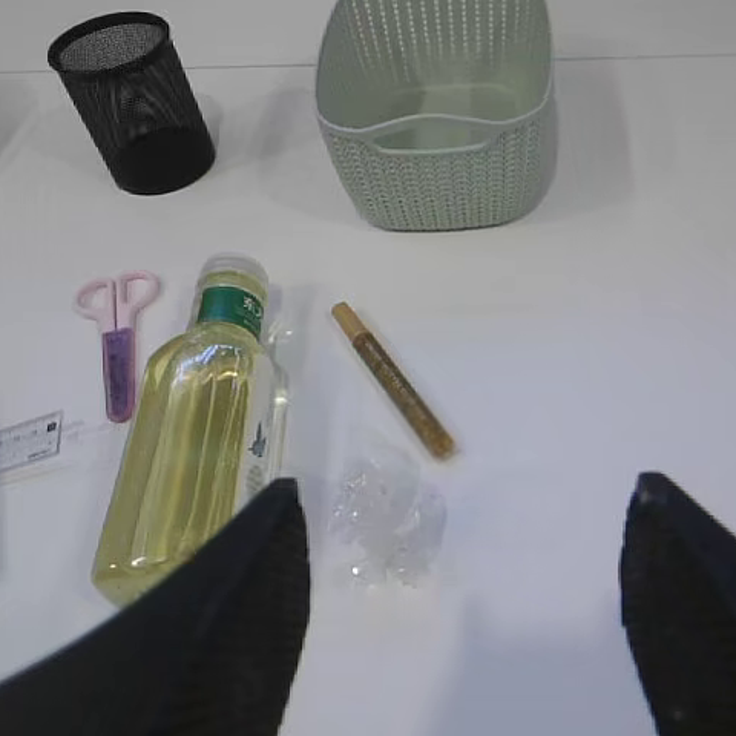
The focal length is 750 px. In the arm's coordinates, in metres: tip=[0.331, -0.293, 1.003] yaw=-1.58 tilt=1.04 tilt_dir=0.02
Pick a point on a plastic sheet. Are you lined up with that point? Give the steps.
Plastic sheet: pixel (385, 525)
Going straight down, the gripper lands at: (484, 729)
Offset right in the picture ≈ -0.047 m
Offset up in the picture ≈ 0.094 m
Picture right, in the arm's axes = (cos(yaw), sin(yaw)) = (cos(-1.58), sin(-1.58)) = (-0.009, -1.000)
Picture up, in the arm's axes = (-sin(yaw), cos(yaw)) = (1.000, -0.009)
Move = offset right · picture right + offset up · picture up = -0.047 · (-0.009, -1.000) + 0.094 · (1.000, -0.009) = (0.094, 0.046) m
Goal = tip + move = (0.331, -0.293) + (0.094, 0.046) = (0.425, -0.247) m
Length of the move = √(0.094² + 0.046²) = 0.105 m
Lined up (within 0.02 m)? 0.105 ≥ 0.02, so no
